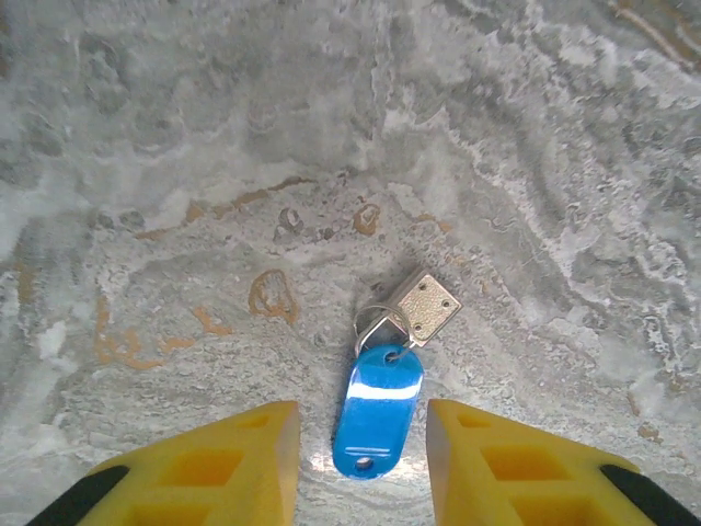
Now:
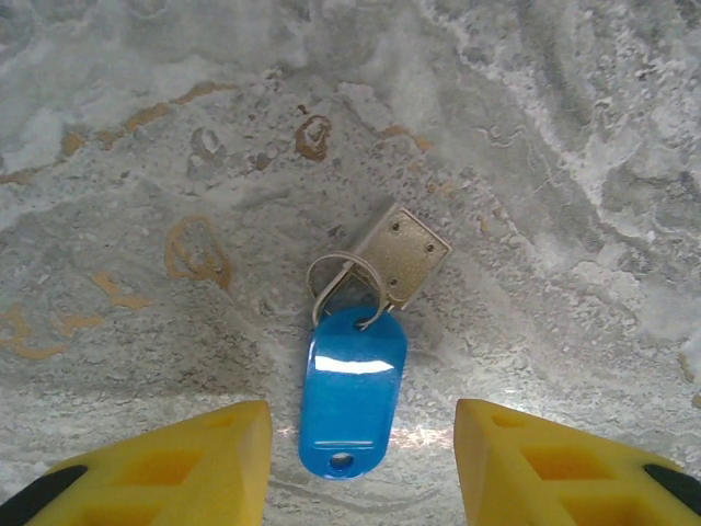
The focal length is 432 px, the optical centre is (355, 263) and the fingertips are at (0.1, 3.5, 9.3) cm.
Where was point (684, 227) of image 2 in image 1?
[631, 296]
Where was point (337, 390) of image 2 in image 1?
[367, 407]
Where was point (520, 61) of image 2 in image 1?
[516, 175]
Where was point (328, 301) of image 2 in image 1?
[367, 339]
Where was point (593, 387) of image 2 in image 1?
[561, 415]
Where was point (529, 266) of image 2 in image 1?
[516, 320]
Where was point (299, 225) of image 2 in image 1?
[350, 280]
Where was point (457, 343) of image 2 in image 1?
[459, 375]
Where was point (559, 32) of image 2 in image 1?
[544, 156]
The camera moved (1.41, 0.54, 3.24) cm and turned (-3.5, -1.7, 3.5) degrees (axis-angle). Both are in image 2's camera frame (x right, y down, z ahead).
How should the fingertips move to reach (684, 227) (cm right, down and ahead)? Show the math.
Match in image 1: (631, 296)
Lens distortion: small
With the camera's turn undone = (631, 296) rotated by (3.5, 1.7, -3.5) degrees = (650, 252)
Disparity in x = 650 − 684 = -34 px
Pixels from centre = 650 − 355 = 295 px
Depth = (focal length × move right − pixels from centre × move ahead) ÷ disparity = (432 × 1.41 − 295 × 3.24) ÷ (-34) = (609.12 − 955.8) ÷ (-34) = -346.68 ÷ (-34) = 10.2 cm
Right of the camera = (x − centre x) × depth ÷ focal length = (684 − 355) × 10.2 ÷ 432 = 7.8 cm
Down from the camera = (y − centre y) × depth ÷ focal length = (227 − 263) × 10.2 ÷ 432 = -0.8 cm
Offset = (right, down, depth) − fingertips = (7.8, -0.8, 10.2) − (0.1, 3.5, 9.3) = (7.7, -4.3, 0.9) cm
If I closed now, would that point be between the fingertips? no
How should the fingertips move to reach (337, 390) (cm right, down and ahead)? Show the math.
Match in image 1: (367, 407)
Lens distortion: small
With the camera's turn undone = (367, 407) rotated by (3.5, 1.7, -3.5) degrees = (387, 377)
Disparity in x = 387 − 337 = 50 px
Pixels from centre = 387 − 355 = 32 px
Depth = (focal length × move right − pixels from centre × move ahead) ÷ disparity = (432 × 1.41 − 32 × 3.24) ÷ 50 = (609.12 − 103.68) ÷ 50 = 505.44 ÷ 50 = 10.1 cm
Right of the camera = (x − centre x) × depth ÷ focal length = (337 − 355) × 10.1 ÷ 432 = -0.4 cm
Down from the camera = (y − centre y) × depth ÷ focal length = (390 − 263) × 10.1 ÷ 432 = 3.0 cm
Offset = (right, down, depth) − fingertips = (-0.4, 3.0, 10.1) − (0.1, 3.5, 9.3) = (-0.5, -0.5, 0.8) cm
If I closed now, would that point be between the fingertips? maybe
